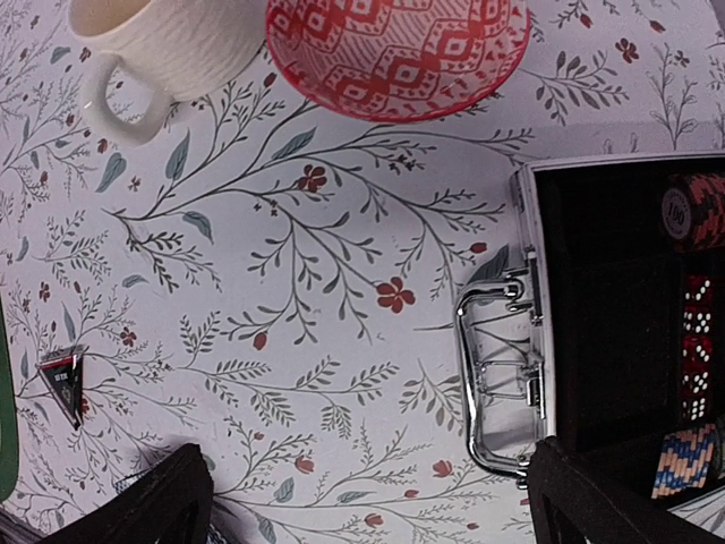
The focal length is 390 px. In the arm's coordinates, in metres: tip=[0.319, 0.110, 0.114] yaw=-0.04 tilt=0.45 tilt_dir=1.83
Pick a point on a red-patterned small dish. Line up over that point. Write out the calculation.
Red-patterned small dish: pixel (386, 61)
Going straight down, the gripper lands at: (396, 366)
Error right in the image: about 0.001 m
Error up in the image: about 0.161 m
Image right, in the arm's axes = (cos(yaw), sin(yaw)) = (cos(-0.04), sin(-0.04)) = (0.999, -0.040)
Image up, in the arm's axes = (-sin(yaw), cos(yaw)) = (0.040, 0.999)
Move = error right * image right + error up * image up = 0.001 * (0.999, -0.040) + 0.161 * (0.040, 0.999) = (0.007, 0.161) m
Goal = tip + move = (0.319, 0.110) + (0.007, 0.161) = (0.326, 0.271) m
Length of the move = sqrt(0.007^2 + 0.161^2) = 0.161 m
Lined up already (within 0.02 m)? 0.161 >= 0.02, so no
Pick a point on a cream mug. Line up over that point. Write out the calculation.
Cream mug: pixel (185, 48)
Going straight down, the gripper lands at: (396, 366)
Error right in the image: about -0.097 m
Error up in the image: about 0.165 m
Image right, in the arm's axes = (cos(yaw), sin(yaw)) = (cos(-0.04), sin(-0.04)) = (0.999, -0.040)
Image up, in the arm's axes = (-sin(yaw), cos(yaw)) = (0.040, 0.999)
Move = error right * image right + error up * image up = -0.097 * (0.999, -0.040) + 0.165 * (0.040, 0.999) = (-0.090, 0.169) m
Goal = tip + move = (0.319, 0.110) + (-0.090, 0.169) = (0.229, 0.279) m
Length of the move = sqrt((-0.090)^2 + 0.169^2) = 0.191 m
Lined up already (within 0.02 m)? 0.191 >= 0.02, so no
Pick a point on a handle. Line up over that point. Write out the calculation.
Handle: pixel (102, 119)
Going straight down, the gripper lands at: (396, 366)
Error right in the image: about -0.138 m
Error up in the image: about 0.130 m
Image right, in the arm's axes = (cos(yaw), sin(yaw)) = (cos(-0.04), sin(-0.04)) = (0.999, -0.040)
Image up, in the arm's axes = (-sin(yaw), cos(yaw)) = (0.040, 0.999)
Move = error right * image right + error up * image up = -0.138 * (0.999, -0.040) + 0.130 * (0.040, 0.999) = (-0.133, 0.135) m
Goal = tip + move = (0.319, 0.110) + (-0.133, 0.135) = (0.186, 0.245) m
Length of the move = sqrt((-0.133)^2 + 0.135^2) = 0.190 m
Lined up already (within 0.02 m)? 0.190 >= 0.02, so no
